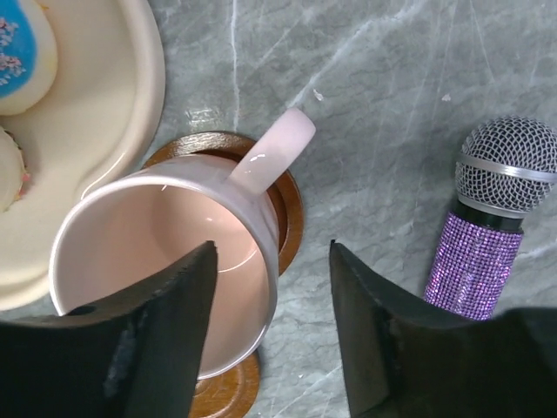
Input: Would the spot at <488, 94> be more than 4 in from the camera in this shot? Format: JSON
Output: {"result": true}
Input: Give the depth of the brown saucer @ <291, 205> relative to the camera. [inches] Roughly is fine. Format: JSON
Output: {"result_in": 8}
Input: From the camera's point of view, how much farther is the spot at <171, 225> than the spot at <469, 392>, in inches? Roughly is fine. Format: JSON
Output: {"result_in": 7}
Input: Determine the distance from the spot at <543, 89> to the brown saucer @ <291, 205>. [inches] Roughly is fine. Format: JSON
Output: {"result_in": 7}
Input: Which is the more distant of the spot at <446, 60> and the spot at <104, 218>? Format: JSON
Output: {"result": "spot at <446, 60>"}
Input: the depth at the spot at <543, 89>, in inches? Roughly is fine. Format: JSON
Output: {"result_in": 8}
